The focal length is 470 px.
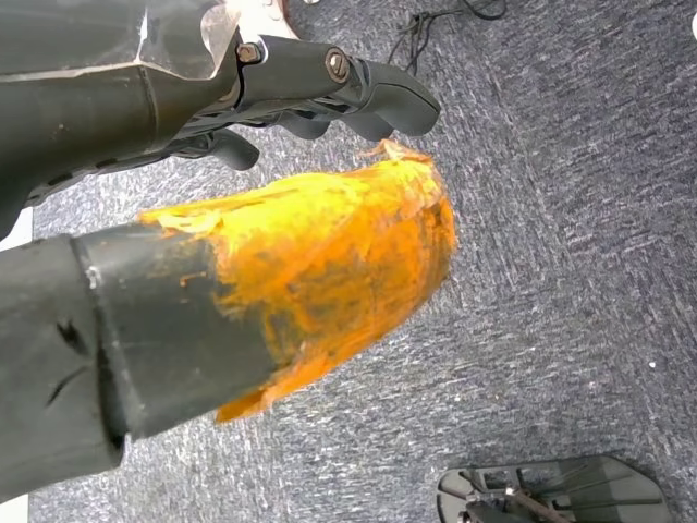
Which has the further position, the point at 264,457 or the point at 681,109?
the point at 264,457

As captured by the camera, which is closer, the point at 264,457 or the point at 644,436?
the point at 644,436

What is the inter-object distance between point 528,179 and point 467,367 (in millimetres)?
246

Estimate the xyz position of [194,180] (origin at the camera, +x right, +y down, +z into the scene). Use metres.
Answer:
(-0.304, -0.160, 0.905)

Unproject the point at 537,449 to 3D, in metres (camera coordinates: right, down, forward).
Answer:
(0.215, 0.216, 0.551)

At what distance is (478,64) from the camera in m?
0.646

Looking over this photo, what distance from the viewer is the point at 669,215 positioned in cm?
51.9

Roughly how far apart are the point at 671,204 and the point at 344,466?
0.521 meters

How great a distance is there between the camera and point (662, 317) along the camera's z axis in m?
0.510

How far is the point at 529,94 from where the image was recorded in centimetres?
60.9

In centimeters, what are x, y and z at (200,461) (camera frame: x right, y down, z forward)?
(-26.8, 36.2, 82.4)

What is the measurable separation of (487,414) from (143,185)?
815mm

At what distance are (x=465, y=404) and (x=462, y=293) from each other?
5.50 inches

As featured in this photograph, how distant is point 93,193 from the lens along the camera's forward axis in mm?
1082

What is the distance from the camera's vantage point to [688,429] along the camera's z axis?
1.600 ft

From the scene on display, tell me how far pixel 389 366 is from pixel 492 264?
19.7 centimetres

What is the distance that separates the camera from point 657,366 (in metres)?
0.506

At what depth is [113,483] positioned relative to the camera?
94.3 centimetres

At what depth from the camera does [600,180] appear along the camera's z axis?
55.6 cm

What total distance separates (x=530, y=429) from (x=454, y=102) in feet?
1.410
